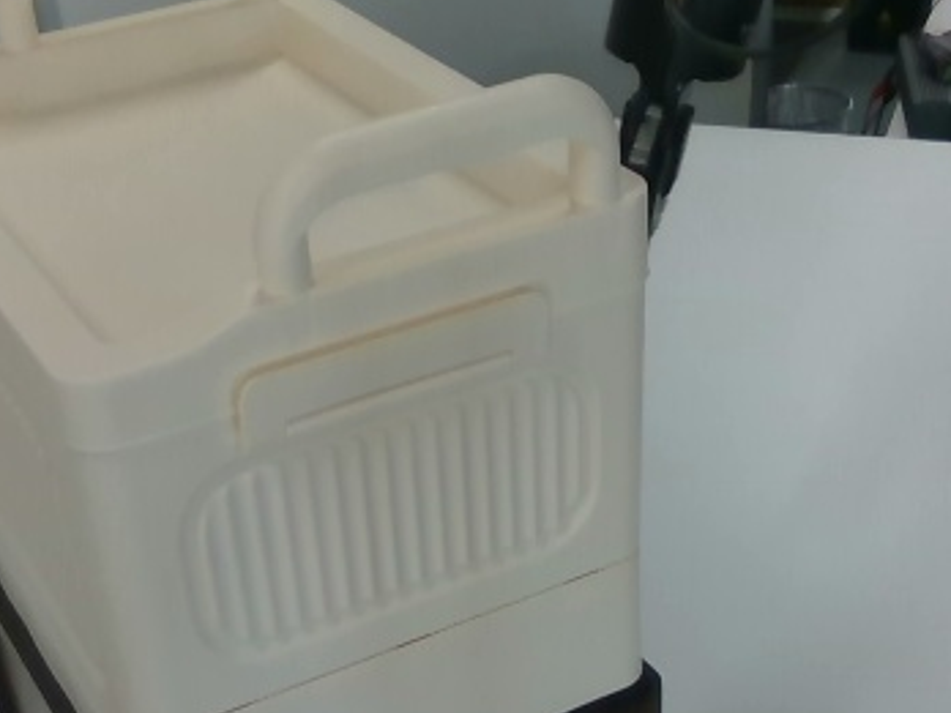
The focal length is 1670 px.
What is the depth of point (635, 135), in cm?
86.1
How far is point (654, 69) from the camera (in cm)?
84.3
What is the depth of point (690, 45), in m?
0.83
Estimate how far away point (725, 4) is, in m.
0.83
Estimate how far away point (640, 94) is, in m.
0.85
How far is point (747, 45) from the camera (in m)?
0.85
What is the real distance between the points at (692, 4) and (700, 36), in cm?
1.7
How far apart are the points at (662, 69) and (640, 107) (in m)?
0.02
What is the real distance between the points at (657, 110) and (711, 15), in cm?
5.3
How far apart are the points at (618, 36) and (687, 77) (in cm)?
4.2
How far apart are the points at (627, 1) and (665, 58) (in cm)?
3.6
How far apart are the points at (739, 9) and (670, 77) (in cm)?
4.6
